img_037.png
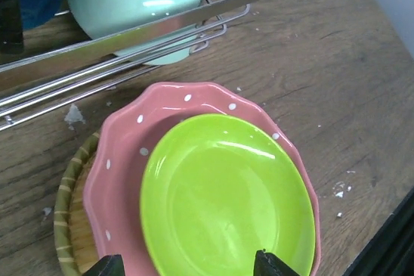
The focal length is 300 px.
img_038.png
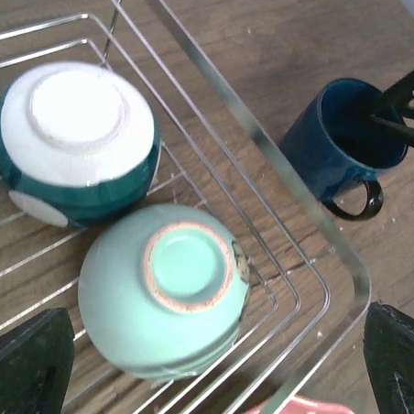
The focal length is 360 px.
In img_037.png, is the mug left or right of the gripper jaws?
left
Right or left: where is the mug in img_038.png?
right
